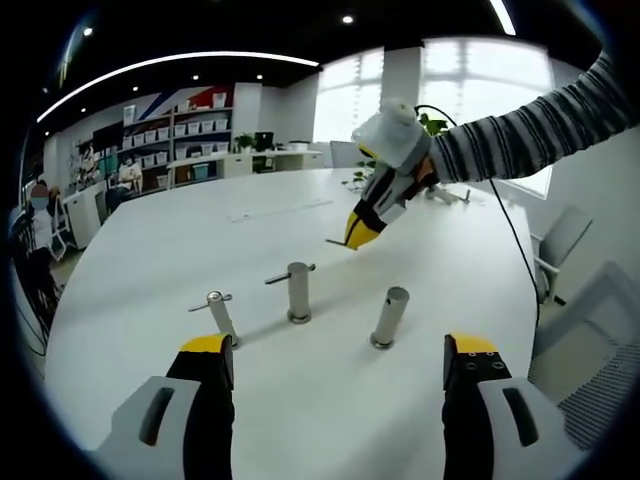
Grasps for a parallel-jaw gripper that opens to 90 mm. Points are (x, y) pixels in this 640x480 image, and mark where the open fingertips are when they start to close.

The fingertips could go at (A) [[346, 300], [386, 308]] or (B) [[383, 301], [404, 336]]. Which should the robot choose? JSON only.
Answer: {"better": "B", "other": "finger_hits_object"}

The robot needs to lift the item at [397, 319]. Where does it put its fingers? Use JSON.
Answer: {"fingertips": [[369, 311], [411, 324]]}

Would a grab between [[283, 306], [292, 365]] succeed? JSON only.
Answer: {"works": false, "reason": "finger_hits_object"}

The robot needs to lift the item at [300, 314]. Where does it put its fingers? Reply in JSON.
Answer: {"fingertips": [[273, 287], [325, 289]]}

